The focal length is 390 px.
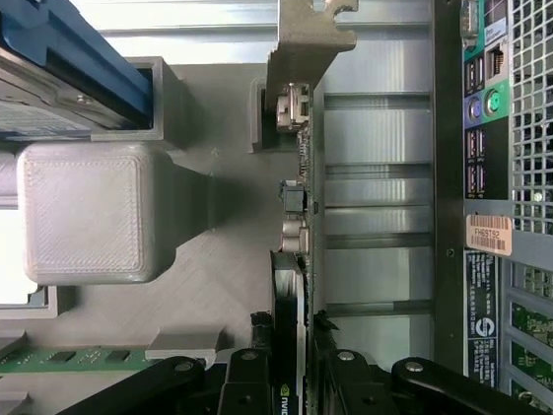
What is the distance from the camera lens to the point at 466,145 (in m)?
0.203

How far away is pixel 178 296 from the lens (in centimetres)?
21.9

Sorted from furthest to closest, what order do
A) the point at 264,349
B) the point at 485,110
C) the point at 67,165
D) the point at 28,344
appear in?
the point at 28,344
the point at 485,110
the point at 264,349
the point at 67,165

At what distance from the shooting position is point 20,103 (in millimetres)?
129

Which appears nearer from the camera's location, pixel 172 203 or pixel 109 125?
pixel 172 203

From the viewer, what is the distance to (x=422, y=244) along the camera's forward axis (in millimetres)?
227

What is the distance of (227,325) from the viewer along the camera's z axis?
22.1 cm

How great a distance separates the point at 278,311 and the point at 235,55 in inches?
5.99

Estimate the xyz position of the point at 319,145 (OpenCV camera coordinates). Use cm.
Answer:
(2.5, -3.5, 22.2)

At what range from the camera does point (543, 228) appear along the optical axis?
0.150m

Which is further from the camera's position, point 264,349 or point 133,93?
point 133,93

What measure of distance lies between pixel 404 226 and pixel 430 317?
0.056 meters

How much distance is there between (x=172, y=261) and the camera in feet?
0.299

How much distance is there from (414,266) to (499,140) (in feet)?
0.279

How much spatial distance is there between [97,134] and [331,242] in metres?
0.136

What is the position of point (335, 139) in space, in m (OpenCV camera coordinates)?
(0.034, -0.039, 0.224)

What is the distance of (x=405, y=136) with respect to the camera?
0.735ft

